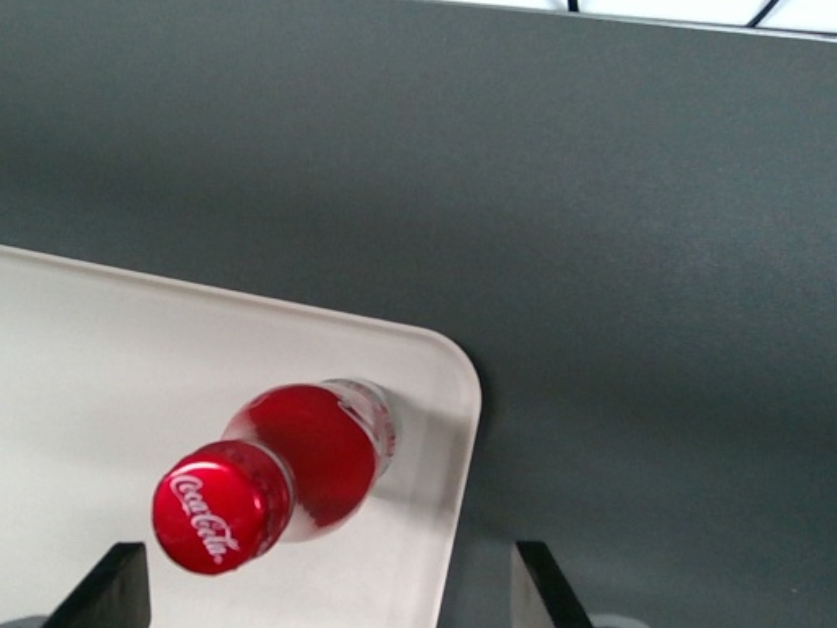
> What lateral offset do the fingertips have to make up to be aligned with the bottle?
Best guess: 0.4 inches to the left.
